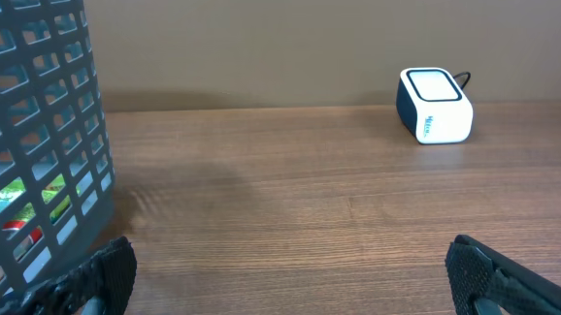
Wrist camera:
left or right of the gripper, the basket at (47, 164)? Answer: left
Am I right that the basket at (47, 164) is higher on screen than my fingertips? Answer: yes
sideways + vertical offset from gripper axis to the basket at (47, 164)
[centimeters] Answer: left by 19.5 centimeters; down by 5.3 centimeters
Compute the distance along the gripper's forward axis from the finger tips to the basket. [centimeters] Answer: 14.3 centimeters
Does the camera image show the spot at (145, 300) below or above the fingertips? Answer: below
